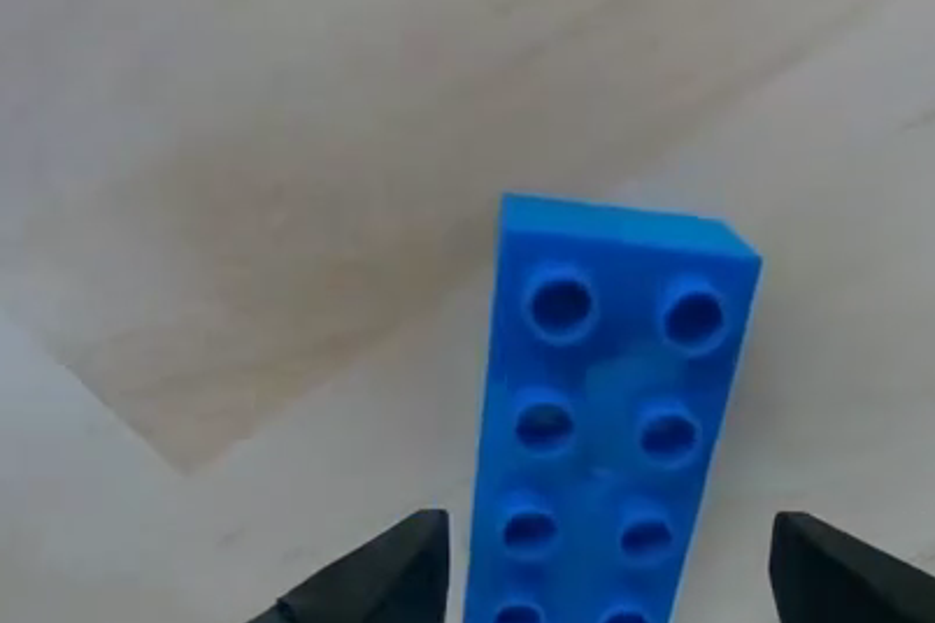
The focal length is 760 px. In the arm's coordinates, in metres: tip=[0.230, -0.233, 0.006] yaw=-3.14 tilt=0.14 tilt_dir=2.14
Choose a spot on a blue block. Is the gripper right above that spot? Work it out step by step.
Blue block: pixel (608, 424)
Going straight down, the gripper lands at: (623, 550)
Error right in the image ≈ -0.003 m
Error up in the image ≈ 0.021 m
Image right, in the arm's axes = (cos(yaw), sin(yaw)) = (cos(-3.14), sin(-3.14)) = (-1.000, -0.002)
Image up, in the arm's axes = (-sin(yaw), cos(yaw)) = (0.002, -1.000)
Move = error right * image right + error up * image up = -0.003 * (-1.000, -0.002) + 0.021 * (0.002, -1.000) = (0.003, -0.021) m
Target = tip + move = (0.230, -0.233) + (0.003, -0.021) = (0.233, -0.254) m
Distance to move = sqrt(0.003^2 + (-0.021)^2) = 0.021 m
Lined up (within 0.02 m)? 0.021 >= 0.02, so no
